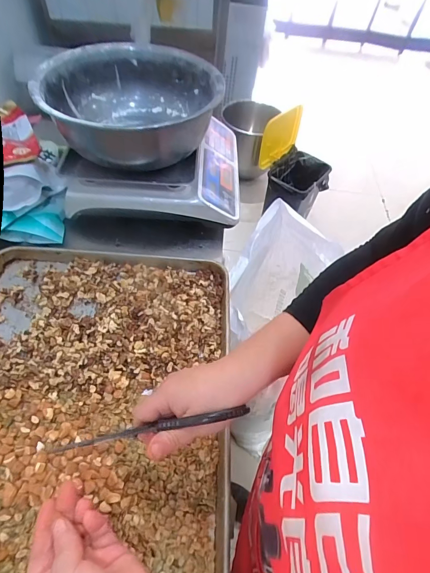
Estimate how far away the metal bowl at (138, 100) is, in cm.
63.3
